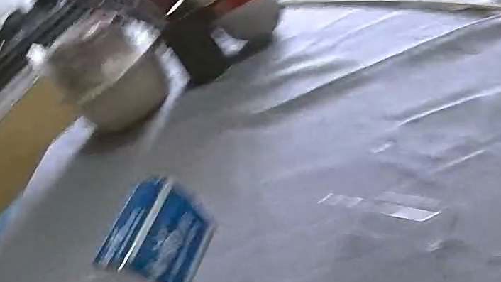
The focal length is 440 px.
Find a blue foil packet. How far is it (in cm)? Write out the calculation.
Pixel: (158, 238)
Opposite edges: (119, 214), (200, 262)
Size in pixels = √((200 − 119)² + (262 − 214)²) = 94 px
True size ≈ 7.8 cm
Depth = focal length × true size ÷ size in pixels = 440 × 7.8 ÷ 94 = 36.5 cm
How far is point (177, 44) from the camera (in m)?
0.58
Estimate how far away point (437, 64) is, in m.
0.37
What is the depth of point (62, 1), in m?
1.03
